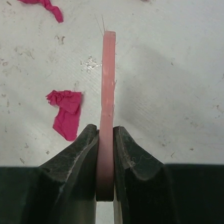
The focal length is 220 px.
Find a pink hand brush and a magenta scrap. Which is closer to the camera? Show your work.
Pink hand brush: at (108, 93), depth ≈ 15.6 cm
Magenta scrap: at (66, 112), depth ≈ 35.0 cm
Compare the depths: 15.6 < 35.0
Answer: pink hand brush
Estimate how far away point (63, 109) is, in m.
0.350
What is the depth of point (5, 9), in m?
0.391
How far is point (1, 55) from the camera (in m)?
0.381
